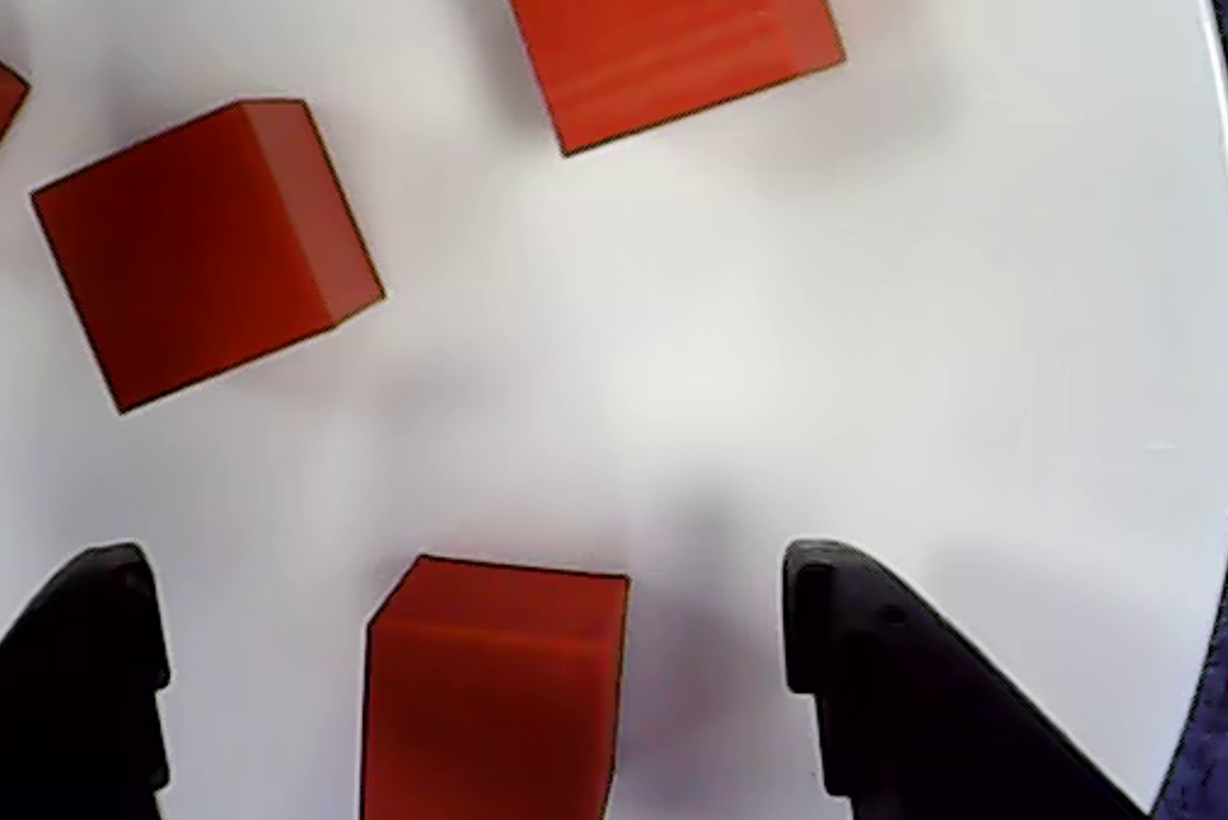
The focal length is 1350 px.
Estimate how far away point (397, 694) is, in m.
0.114
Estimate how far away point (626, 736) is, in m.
0.133
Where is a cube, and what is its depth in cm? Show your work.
Position in the image: (489, 711)
Edge pixels: (364, 697), (618, 723)
Size in pixels = √((618 − 364)² + (723 − 697)²) = 255 px
Actual size ≈ 2.3 cm
Depth = focal length × actual size ÷ size in pixels = 1350 × 2.3 ÷ 255 = 12.2 cm
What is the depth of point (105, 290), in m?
0.111
